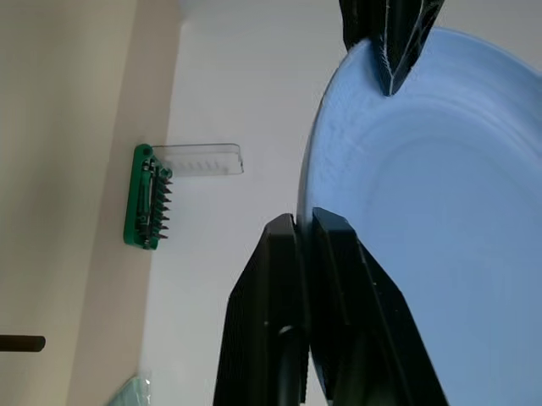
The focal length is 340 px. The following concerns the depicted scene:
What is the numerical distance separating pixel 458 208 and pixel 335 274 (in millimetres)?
103

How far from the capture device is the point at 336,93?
0.114 meters

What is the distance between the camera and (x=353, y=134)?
126 millimetres

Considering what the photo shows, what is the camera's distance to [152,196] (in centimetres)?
55.2

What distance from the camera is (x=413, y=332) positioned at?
62 millimetres

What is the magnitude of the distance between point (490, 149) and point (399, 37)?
0.283 feet

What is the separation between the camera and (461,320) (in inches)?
4.76

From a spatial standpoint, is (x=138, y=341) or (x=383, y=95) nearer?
(x=383, y=95)

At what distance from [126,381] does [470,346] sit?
0.560 m

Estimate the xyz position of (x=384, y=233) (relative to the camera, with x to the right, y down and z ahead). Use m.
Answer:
(0.044, 0.012, 0.125)

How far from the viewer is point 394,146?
0.140 metres

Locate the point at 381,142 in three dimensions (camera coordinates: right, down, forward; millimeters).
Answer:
(48, -25, 137)

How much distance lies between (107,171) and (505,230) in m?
0.448

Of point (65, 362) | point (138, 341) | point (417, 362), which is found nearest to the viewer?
point (417, 362)

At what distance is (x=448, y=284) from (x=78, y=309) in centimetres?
39.7

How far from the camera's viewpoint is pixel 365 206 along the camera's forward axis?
125mm

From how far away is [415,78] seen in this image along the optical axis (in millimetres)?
150

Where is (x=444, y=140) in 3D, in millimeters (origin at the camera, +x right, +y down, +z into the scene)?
(83, -29, 154)

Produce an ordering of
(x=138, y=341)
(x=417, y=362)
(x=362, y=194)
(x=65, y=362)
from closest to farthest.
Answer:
(x=417, y=362), (x=362, y=194), (x=65, y=362), (x=138, y=341)

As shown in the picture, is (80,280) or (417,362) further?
(80,280)

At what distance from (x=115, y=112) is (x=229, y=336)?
49.5cm

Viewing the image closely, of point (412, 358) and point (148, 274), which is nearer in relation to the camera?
point (412, 358)

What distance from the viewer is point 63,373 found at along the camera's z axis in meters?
0.354
